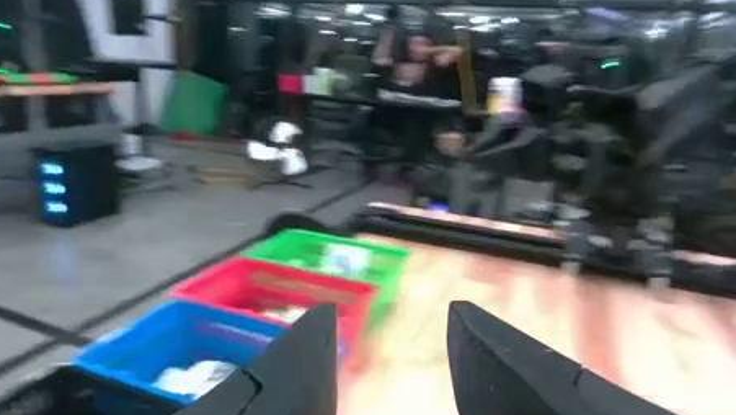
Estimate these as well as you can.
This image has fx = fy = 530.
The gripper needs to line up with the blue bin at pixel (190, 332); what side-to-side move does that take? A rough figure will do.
Left by 14 centimeters
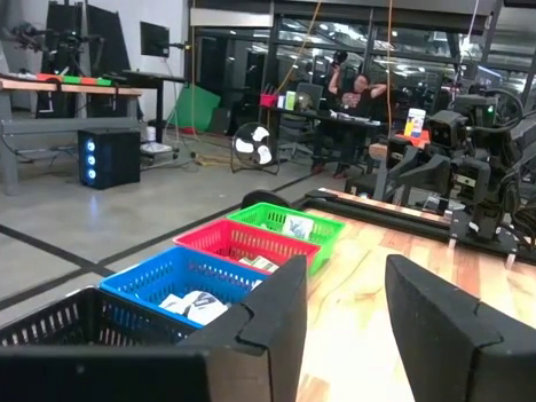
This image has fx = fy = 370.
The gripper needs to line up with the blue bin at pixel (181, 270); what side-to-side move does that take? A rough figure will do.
Left by 17 centimeters
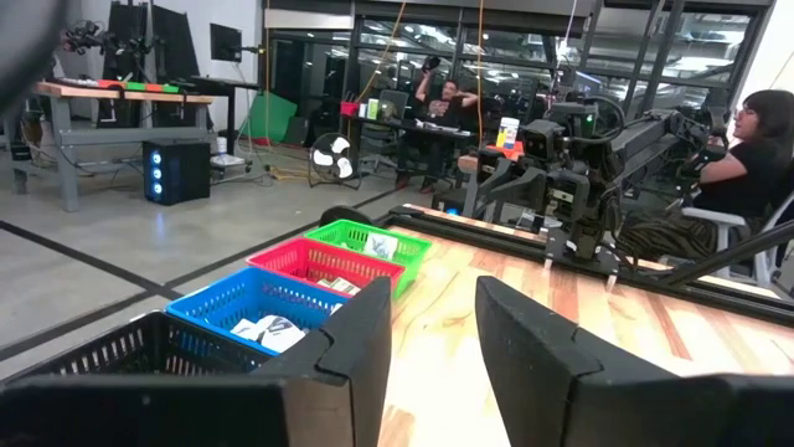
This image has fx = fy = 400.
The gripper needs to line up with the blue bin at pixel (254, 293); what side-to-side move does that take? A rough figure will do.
Left by 17 centimeters
